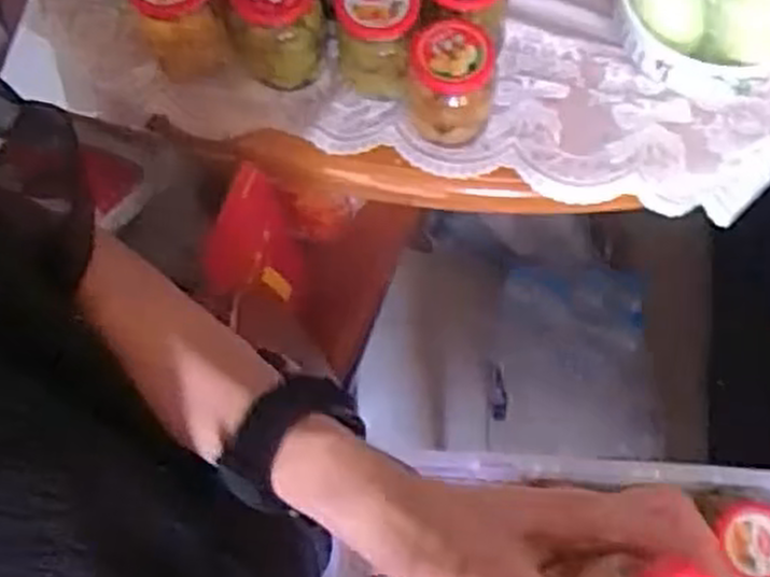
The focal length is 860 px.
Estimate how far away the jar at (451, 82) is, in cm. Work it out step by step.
Edges: (451, 17), (451, 147)
Actual span ≈ 11.8 cm
Span in pixels = 147 - 17 = 130 px
Depth = focal length * actual span / span in pixels = 860 * 11.8 / 130 = 78.1 cm
